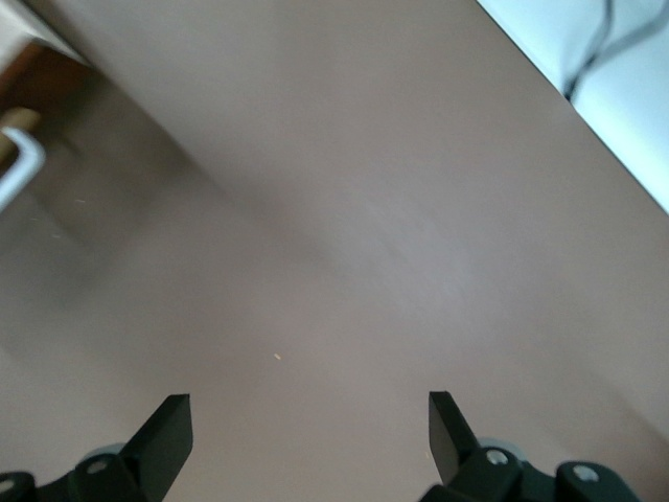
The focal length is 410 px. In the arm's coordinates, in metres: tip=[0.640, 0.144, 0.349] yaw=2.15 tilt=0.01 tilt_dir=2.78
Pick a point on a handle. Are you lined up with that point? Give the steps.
Handle: pixel (16, 173)
Going straight down, the gripper lands at: (324, 269)
Gap right in the picture ≈ -0.270 m
Gap up in the picture ≈ 0.111 m
Picture right, in the arm's axes = (cos(yaw), sin(yaw)) = (cos(2.15), sin(2.15)) = (-0.547, 0.837)
Picture up, in the arm's axes = (-sin(yaw), cos(yaw)) = (-0.837, -0.547)
Move = gap right · picture right + gap up · picture up = -0.270 · (-0.547, 0.837) + 0.111 · (-0.837, -0.547) = (0.055, -0.287) m
New position = tip + move = (0.640, 0.144) + (0.055, -0.287) = (0.695, -0.143) m
Length of the move = √(0.055² + (-0.287)²) = 0.292 m
Lined up (within 0.02 m)? 0.292 ≥ 0.02, so no
